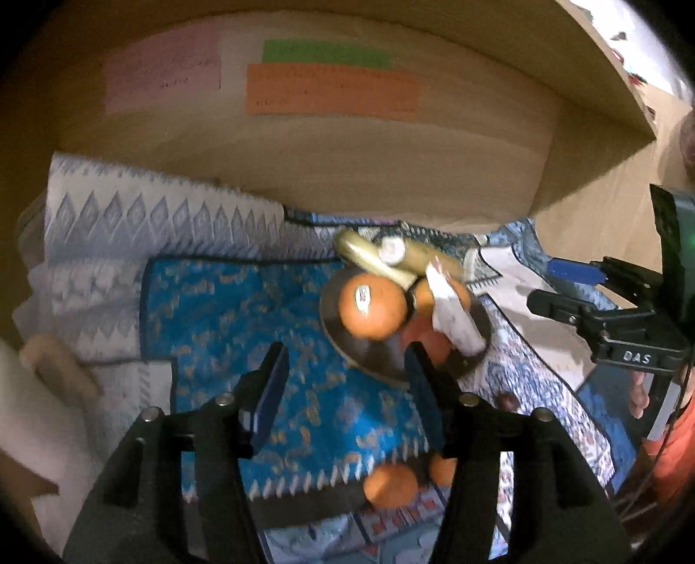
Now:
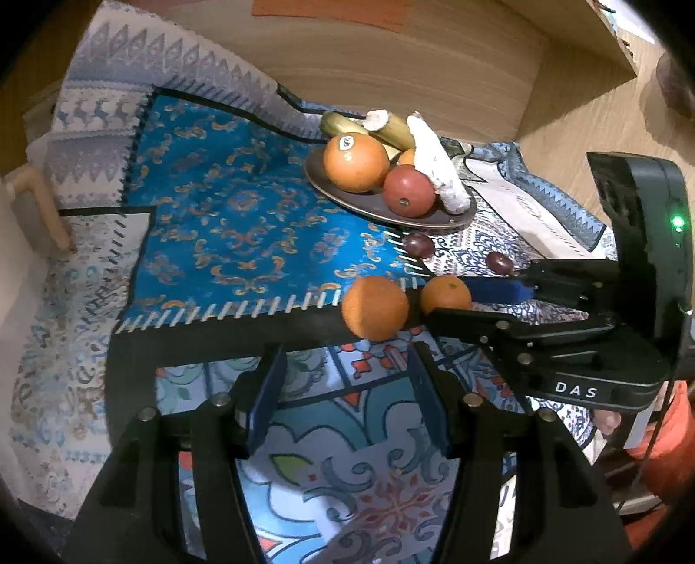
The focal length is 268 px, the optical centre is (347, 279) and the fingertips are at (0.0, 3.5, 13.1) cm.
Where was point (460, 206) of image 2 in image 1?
[474, 351]
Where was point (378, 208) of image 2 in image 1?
[395, 359]
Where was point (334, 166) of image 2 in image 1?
[351, 320]
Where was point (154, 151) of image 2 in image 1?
[164, 307]
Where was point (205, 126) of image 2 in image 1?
[212, 279]
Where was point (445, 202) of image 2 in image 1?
[461, 350]
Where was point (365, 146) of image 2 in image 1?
[382, 302]
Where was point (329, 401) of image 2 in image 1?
[354, 552]
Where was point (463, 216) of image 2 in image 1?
[477, 357]
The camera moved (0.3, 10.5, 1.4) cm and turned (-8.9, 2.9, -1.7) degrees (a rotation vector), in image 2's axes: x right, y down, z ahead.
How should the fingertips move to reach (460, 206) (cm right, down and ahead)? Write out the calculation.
Match in image 1: (474, 351)
Lens distortion: too large to triangulate
Estimated depth ≈ 22.9 cm
Right of the camera ≈ 10.6 cm
Down from the camera ≈ -6.8 cm
From the fingertips = (right, down, depth) - fingertips = (10.6, -6.8, 22.9) - (0.0, 3.5, 13.1) = (10.6, -10.3, 9.8) cm
If I closed now, would that point be between the fingertips? no
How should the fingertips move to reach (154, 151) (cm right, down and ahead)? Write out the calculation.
Match in image 1: (164, 307)
Lens distortion: too large to triangulate
Estimated depth ≈ 17.0 cm
Right of the camera ≈ -17.1 cm
Down from the camera ≈ -11.4 cm
From the fingertips = (right, down, depth) - fingertips = (-17.1, -11.4, 17.0) - (0.0, 3.5, 13.1) = (-17.1, -14.9, 3.9) cm
If I closed now, would that point be between the fingertips? no
